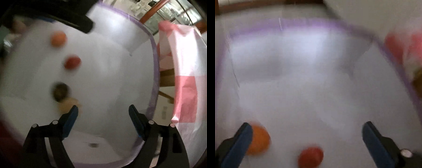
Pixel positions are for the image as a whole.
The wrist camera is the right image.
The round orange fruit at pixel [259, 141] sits 16.0 cm from the camera.
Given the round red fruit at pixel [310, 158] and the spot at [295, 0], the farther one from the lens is the spot at [295, 0].
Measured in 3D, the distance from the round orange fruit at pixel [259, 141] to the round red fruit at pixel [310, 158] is 7.2 cm.
